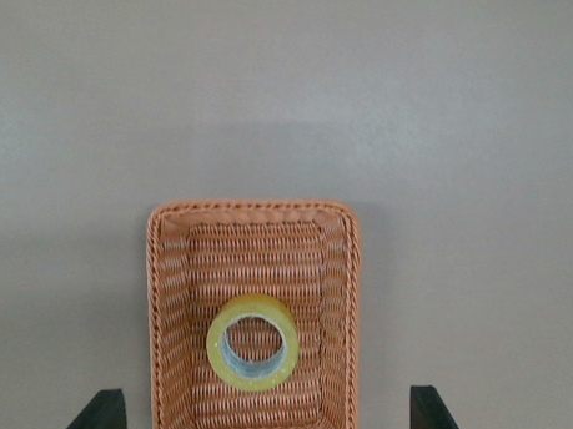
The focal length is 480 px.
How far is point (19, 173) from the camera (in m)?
0.599
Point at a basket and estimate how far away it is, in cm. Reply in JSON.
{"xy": [215, 250], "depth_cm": 61.4}
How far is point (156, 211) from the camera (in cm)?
55.3
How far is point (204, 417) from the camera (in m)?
0.634
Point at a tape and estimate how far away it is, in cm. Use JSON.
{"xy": [245, 374], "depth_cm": 59.6}
